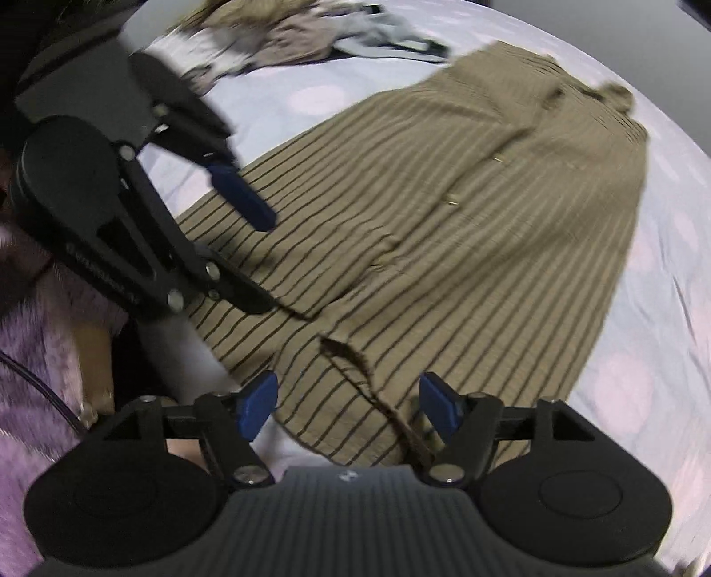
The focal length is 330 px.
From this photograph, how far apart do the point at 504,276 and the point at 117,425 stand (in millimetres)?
240

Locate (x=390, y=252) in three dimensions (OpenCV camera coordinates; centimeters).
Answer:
(3.0, -3.1, 23.5)

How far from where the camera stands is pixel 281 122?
0.337 meters

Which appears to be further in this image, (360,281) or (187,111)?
(360,281)

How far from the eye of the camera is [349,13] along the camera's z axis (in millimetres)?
409

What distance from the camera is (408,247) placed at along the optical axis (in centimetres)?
23.5

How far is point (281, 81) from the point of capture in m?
0.385

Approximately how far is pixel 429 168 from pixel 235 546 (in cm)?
28.4

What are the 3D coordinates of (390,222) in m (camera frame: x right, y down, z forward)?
(0.032, -0.055, 0.244)

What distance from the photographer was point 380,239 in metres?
0.237

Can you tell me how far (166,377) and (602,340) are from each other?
349mm

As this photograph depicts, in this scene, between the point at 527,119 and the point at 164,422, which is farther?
the point at 527,119

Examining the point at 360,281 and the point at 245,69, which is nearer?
the point at 360,281

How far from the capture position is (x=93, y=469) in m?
0.046

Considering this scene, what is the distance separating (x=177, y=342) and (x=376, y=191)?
0.198 metres

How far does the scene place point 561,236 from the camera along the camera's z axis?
0.240 metres

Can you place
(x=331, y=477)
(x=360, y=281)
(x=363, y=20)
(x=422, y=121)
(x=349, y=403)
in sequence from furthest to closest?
(x=363, y=20) → (x=422, y=121) → (x=360, y=281) → (x=349, y=403) → (x=331, y=477)

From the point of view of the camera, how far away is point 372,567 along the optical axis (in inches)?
1.36

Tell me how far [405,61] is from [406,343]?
1.375 ft

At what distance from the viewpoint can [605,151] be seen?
287 mm

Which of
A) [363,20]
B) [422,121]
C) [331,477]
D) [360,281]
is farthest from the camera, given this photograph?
[363,20]

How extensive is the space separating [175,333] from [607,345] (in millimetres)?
347

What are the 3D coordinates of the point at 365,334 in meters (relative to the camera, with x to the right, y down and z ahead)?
(0.010, 0.024, 0.202)
